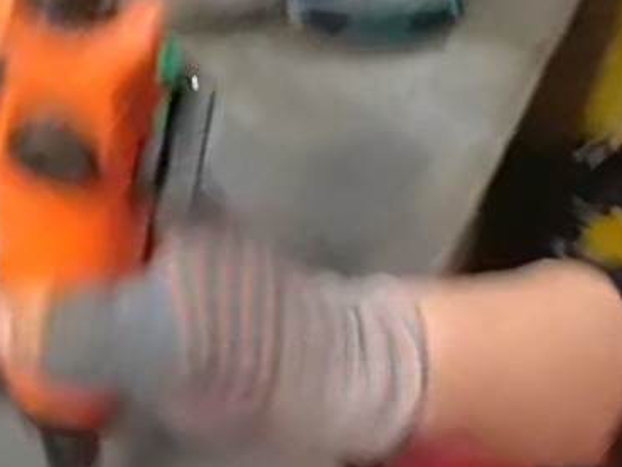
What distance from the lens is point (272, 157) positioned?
46.5 cm

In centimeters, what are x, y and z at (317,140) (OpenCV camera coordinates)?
(0.2, -4.6, 47.9)

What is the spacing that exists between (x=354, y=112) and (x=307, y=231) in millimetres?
69

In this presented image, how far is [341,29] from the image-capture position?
1.657 feet

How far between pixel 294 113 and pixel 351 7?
2.74 inches

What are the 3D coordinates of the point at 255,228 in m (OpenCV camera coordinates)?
(-0.027, -0.003, 0.456)

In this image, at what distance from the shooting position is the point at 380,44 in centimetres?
50.5

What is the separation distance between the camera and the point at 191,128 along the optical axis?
8.52 inches

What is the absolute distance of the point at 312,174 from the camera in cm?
46.9

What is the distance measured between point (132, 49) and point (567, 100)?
2.684ft

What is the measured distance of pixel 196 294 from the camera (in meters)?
0.239

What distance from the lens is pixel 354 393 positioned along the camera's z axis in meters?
0.268

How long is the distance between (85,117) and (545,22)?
0.416m

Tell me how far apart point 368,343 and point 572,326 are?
0.074m

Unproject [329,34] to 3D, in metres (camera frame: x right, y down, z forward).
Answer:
(0.009, -0.103, 0.504)

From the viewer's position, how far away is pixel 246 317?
0.250 m

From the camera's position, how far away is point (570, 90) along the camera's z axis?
0.948 m

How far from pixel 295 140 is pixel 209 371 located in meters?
0.251
